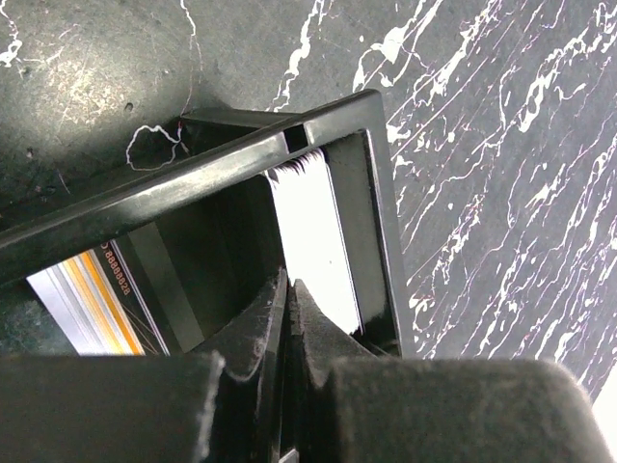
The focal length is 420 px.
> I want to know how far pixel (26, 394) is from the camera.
3.1 cm
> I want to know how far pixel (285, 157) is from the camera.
11.2 cm
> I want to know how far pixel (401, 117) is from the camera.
24.8 cm
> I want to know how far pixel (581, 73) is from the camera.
35.8 cm
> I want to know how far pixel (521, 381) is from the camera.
3.3 cm
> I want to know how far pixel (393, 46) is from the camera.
23.0 cm
